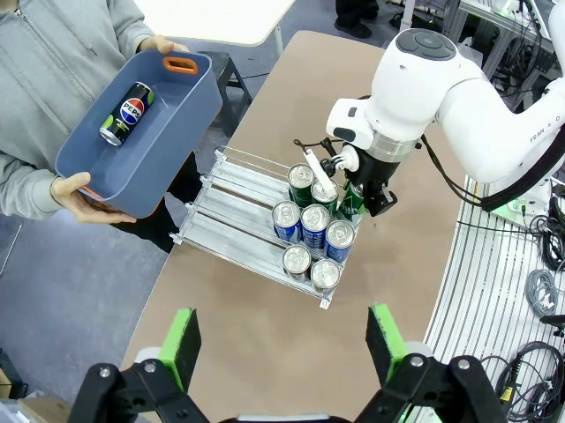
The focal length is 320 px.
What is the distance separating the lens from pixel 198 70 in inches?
21.83

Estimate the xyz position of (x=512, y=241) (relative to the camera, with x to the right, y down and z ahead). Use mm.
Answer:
(673, 83, 767)

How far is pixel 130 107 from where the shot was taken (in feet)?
1.763

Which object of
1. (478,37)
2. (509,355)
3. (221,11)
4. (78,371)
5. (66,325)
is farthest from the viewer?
(478,37)

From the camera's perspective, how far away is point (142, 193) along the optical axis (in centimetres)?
48.4

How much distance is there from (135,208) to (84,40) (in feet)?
1.146

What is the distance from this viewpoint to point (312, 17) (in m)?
2.239

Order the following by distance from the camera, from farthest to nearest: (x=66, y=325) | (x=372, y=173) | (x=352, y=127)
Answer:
(x=66, y=325) → (x=372, y=173) → (x=352, y=127)

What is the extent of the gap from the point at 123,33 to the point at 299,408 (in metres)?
0.898

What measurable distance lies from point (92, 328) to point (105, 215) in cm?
147.6

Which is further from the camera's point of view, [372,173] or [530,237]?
[530,237]

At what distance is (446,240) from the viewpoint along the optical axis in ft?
2.168

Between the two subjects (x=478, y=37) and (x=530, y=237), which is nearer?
(x=530, y=237)

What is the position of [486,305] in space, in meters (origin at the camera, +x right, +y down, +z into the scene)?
(0.549, 0.249, 0.716)

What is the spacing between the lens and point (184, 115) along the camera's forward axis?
50.0 cm

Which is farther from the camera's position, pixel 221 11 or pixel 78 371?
pixel 78 371

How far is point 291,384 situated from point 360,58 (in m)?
0.890

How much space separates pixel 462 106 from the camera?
31.9 cm

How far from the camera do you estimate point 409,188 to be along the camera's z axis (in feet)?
2.330

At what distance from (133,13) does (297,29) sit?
6.410 feet

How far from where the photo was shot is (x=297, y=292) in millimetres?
654

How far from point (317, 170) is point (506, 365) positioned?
0.765m

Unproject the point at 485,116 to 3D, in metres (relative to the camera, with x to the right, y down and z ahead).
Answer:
(0.231, -0.111, 0.302)
